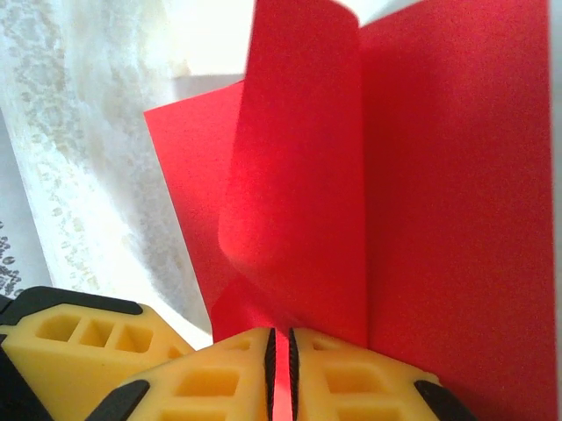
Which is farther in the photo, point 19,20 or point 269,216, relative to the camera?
point 19,20

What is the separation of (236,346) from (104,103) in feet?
0.438

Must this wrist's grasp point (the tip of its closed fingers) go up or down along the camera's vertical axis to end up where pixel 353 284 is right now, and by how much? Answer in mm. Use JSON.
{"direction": "up", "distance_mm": 21}

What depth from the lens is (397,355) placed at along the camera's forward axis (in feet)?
0.230

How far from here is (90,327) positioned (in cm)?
11.0

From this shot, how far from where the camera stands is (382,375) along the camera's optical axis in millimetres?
66

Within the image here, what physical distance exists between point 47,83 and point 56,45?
0.048 m

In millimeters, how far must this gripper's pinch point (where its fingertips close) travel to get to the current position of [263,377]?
27

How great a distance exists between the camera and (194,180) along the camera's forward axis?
0.105 meters

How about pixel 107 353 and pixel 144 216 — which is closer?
pixel 107 353

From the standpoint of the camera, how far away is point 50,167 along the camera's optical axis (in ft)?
0.965

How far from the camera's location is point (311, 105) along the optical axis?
0.063 m

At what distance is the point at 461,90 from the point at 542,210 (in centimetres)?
2.0

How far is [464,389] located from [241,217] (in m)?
0.054

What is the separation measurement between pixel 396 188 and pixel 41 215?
1.562 ft

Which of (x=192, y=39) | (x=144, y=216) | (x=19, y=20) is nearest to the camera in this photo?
(x=192, y=39)

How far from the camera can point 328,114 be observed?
0.203 feet

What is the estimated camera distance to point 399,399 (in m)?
0.058

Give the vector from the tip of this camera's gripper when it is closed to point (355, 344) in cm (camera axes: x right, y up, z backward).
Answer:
(1.6, 0.6, 1.7)

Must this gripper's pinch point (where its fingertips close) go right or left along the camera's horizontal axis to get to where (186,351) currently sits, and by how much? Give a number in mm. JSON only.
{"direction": "left", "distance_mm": 31}

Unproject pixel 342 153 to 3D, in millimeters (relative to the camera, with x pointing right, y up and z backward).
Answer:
(11, 11, -63)

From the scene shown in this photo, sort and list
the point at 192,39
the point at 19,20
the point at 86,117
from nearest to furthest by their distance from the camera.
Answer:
the point at 192,39 → the point at 86,117 → the point at 19,20

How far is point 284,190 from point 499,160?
3.7cm

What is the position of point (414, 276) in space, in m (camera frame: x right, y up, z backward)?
(0.024, -0.011, -0.062)

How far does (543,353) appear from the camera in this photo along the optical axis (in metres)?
0.051

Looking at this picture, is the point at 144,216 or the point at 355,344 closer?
the point at 355,344

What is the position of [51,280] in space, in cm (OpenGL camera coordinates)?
(-38.2, -11.0, -56.8)
